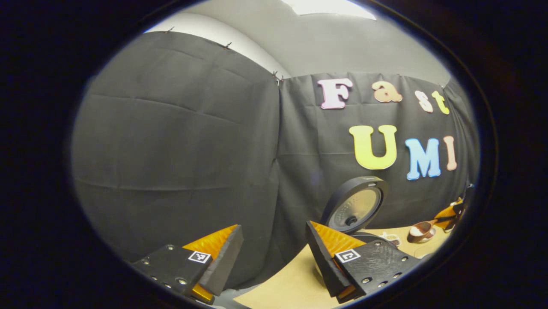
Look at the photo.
1. Distance of the spot at <290, 137> from the lens?
1048 millimetres.
2. Depth reading at the spot at <276, 154>?
Around 1083 millimetres.
3. how far is it the spot at <285, 66> to the spot at <283, 225>
Close to 3764 millimetres.
4. Verify: the spot at <372, 187> has smaller depth from the camera than the spot at <283, 225>.
Yes.
5. Which would the camera see as farther away: the spot at <285, 66> or the spot at <391, 143>?
The spot at <285, 66> sits farther back.
6. Estimate the distance from the camera to the spot at <218, 59>.
Estimated at 672 millimetres.
7. Measure how far the spot at <218, 59> and the spot at <391, 143> are from each other.
About 1351 millimetres apart.
8. How far is the spot at <372, 187> to the spot at <276, 154>?
816 millimetres or so.
